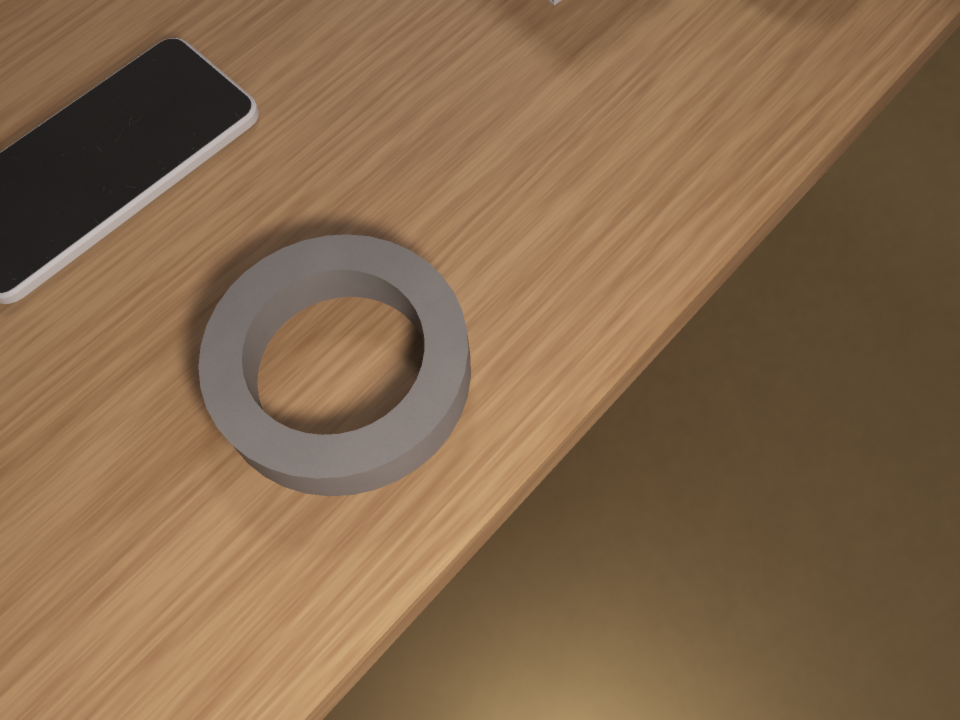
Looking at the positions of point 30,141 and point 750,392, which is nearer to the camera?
point 30,141

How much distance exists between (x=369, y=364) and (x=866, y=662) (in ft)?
3.37

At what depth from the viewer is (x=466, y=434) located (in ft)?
1.23

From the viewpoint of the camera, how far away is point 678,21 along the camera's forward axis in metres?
0.47

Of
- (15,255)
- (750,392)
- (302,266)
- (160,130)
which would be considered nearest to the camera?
(302,266)

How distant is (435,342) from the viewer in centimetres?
36.8

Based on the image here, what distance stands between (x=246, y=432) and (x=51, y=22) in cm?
29.0

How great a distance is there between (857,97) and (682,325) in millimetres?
149

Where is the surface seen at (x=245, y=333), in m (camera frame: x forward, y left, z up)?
(0.374, 0.098, 0.011)

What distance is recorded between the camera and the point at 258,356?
0.39m

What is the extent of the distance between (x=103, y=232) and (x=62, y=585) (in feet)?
0.54

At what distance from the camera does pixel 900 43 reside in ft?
1.50

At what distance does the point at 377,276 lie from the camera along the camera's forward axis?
0.38 metres

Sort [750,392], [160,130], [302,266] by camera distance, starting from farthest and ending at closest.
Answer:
[750,392], [160,130], [302,266]

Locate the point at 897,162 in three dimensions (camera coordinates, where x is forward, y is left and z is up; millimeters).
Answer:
(1497, -701, 332)

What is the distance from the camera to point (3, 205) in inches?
16.82

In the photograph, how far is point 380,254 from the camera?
388 mm

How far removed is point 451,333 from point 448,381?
22 mm

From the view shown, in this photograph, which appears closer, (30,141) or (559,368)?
(559,368)

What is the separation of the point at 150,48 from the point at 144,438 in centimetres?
21.7

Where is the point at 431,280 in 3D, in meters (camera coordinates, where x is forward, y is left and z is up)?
(0.381, 0.021, 0.034)

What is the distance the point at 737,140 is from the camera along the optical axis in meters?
0.43

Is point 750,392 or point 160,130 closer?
point 160,130
